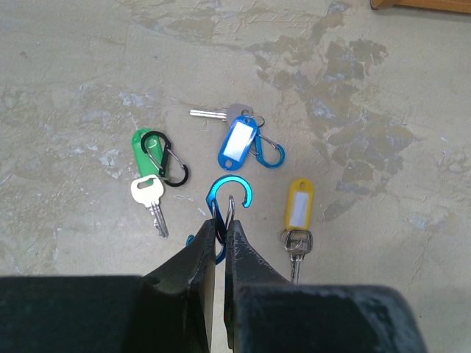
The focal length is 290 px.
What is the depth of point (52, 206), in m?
0.228
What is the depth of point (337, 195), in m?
0.253
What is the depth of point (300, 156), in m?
0.252
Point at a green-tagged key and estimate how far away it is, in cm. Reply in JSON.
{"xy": [146, 168], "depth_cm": 23.4}
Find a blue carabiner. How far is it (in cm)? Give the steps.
Pixel: (257, 154)
Opposite edges: (254, 144), (282, 162)
Size in the image = sqrt((282 - 254)**2 + (162 - 144)**2) = 33 px
Physical size ~ 2.9 cm
Depth = focal length * physical size / size in the image = 290 * 2.9 / 33 = 25.5 cm
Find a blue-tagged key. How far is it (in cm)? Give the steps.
Pixel: (234, 150)
Opposite edges: (225, 169), (249, 117)
Size in the image = sqrt((249 - 225)**2 + (169 - 117)**2) = 57 px
Physical size ~ 4.8 cm
Depth = focal length * physical size / size in the image = 290 * 4.8 / 57 = 24.4 cm
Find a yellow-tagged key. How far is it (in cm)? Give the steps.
Pixel: (302, 189)
Opposite edges: (296, 228), (303, 179)
Size in the image = sqrt((303 - 296)**2 + (228 - 179)**2) = 49 px
Physical size ~ 4.3 cm
Depth = focal length * physical size / size in the image = 290 * 4.3 / 49 = 25.4 cm
